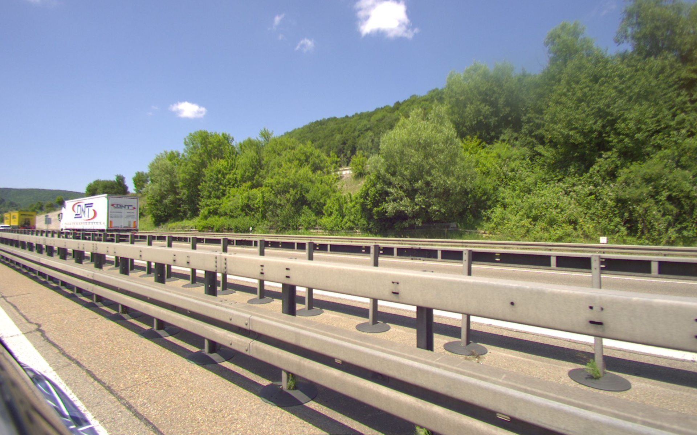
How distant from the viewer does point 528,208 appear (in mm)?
22752

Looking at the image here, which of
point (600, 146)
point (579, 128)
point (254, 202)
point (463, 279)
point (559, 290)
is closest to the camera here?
point (559, 290)

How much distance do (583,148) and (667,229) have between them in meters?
6.99

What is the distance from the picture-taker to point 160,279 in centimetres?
989

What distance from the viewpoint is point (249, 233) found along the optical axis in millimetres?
31706

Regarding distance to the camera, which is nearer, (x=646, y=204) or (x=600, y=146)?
(x=646, y=204)

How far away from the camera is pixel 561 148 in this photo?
2260 centimetres

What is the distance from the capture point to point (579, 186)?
71.2 ft

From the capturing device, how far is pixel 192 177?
167 feet

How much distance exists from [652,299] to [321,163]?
34.0 m

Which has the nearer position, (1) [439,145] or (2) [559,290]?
(2) [559,290]

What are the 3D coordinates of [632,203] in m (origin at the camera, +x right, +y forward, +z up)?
(14.76, 18.49, 0.62)

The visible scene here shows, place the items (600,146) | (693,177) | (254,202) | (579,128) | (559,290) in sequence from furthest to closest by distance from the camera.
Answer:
(254,202)
(600,146)
(579,128)
(693,177)
(559,290)

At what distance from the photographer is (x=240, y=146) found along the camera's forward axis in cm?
5446

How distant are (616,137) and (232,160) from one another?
39.5m

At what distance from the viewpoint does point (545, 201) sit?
2176 centimetres

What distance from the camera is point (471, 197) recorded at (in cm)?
2472

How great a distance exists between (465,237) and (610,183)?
8.45m

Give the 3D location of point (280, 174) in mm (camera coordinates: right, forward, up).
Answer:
(-6103, 35371, 4006)

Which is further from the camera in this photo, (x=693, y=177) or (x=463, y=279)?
(x=693, y=177)

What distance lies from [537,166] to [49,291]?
27.1m

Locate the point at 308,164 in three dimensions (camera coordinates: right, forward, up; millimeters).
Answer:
(-3832, 39689, 5515)

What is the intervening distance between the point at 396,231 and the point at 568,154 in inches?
479
